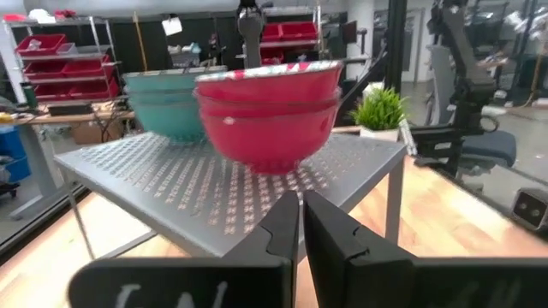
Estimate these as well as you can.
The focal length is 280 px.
Query: Tell me the distance from the viewpoint to point (x=32, y=110). Tell me briefly.
Result: 2.14 m from the camera.
Query: Tell me the distance from the viewpoint to point (x=146, y=46). Tell me briefly.
Result: 4.73 m from the camera.
Query: Tell me the distance from the viewpoint to point (x=507, y=32). Tell me briefly.
Result: 3.95 m from the camera.
